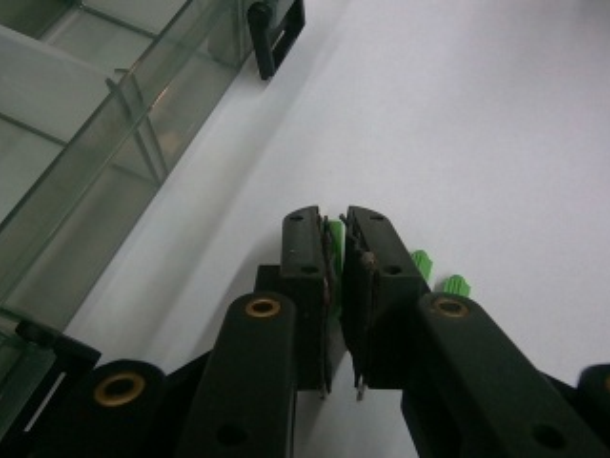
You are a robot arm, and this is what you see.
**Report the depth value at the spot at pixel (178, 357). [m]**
0.099 m

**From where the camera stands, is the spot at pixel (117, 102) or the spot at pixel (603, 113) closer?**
The spot at pixel (117, 102)

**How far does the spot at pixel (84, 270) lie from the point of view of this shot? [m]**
0.096 m

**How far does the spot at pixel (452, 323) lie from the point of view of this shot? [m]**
0.064 m

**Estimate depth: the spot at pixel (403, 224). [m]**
0.120 m

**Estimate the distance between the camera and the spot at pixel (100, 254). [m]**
0.100 m

